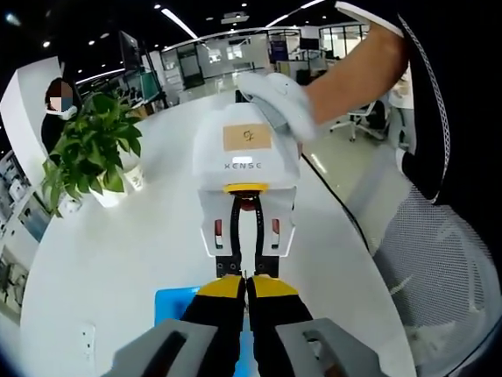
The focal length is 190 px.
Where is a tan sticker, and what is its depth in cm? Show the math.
Pixel: (254, 135)
Endpoints: (223, 138), (270, 135)
Apparent span = sqrt((270 - 223)^2 + (138 - 135)^2) = 47 px
True span: about 2.6 cm
Distance = focal length * true span / apparent span = 190 * 2.6 / 47 = 10.5 cm
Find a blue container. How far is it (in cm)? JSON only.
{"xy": [173, 302], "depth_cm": 25.2}
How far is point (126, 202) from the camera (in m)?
0.499
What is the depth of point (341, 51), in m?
3.539
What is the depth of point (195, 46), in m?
3.930
